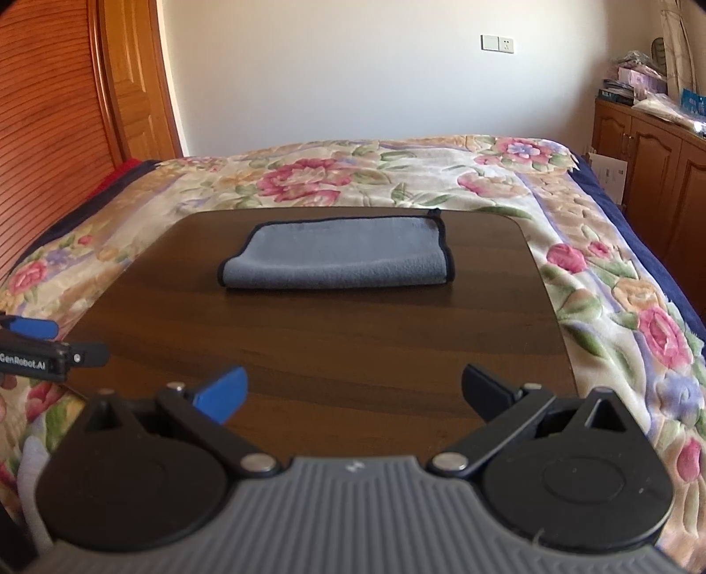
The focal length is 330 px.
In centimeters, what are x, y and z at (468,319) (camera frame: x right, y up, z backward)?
(11.8, -3.0, -32.8)

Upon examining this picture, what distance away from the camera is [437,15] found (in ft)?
3.674

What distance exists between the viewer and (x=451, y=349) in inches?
11.78

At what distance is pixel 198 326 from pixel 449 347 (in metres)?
0.279

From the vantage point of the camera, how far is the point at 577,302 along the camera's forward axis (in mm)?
332

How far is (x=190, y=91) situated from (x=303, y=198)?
5.297ft

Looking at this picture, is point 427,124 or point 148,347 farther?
point 427,124

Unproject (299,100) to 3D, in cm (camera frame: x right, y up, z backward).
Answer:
(-29.9, 101.9, -152.0)

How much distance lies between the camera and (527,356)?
11.13 inches

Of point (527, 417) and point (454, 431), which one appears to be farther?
point (454, 431)

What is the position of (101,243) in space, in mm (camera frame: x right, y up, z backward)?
(-593, 111, -588)

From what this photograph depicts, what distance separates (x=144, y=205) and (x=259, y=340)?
2.149 feet

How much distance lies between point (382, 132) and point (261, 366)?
156.4cm

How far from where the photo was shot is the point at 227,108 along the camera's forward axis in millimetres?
1595

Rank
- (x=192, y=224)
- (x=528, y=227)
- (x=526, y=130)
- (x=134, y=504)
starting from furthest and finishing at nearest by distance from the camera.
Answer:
(x=526, y=130), (x=192, y=224), (x=528, y=227), (x=134, y=504)

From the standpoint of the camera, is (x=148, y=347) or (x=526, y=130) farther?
(x=526, y=130)

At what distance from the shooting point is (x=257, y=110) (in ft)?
5.200

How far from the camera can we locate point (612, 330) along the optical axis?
299 mm

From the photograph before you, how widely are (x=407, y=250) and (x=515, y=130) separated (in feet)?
4.773

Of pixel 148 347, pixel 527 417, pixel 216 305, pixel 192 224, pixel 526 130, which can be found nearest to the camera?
pixel 527 417

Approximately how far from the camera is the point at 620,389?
0.747 feet

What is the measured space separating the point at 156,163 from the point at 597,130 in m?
2.030

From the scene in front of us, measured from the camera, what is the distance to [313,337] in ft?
1.074
